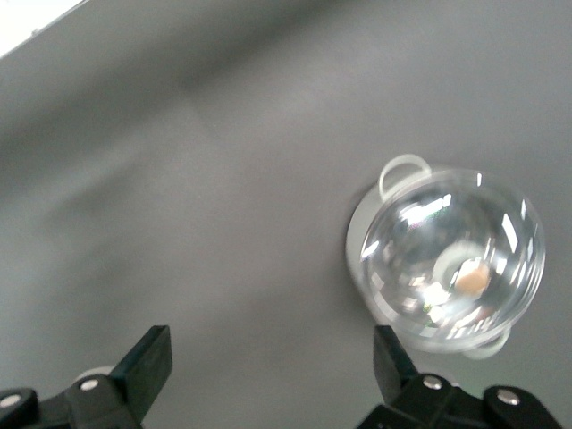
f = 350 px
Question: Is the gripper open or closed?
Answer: The gripper is open, with its two fingers well apart.

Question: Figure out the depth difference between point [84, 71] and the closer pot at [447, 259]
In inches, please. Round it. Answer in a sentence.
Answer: The offset in depth of point [84, 71] relative to the pot at [447, 259] is 5 in.

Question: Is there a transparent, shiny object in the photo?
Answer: Yes, there is.

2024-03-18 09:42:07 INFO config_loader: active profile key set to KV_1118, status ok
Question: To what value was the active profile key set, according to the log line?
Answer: KV_1118

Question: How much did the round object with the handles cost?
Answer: The photo cannot show its price.

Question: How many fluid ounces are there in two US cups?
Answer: There are 16 US fluid ounces in two US cups.

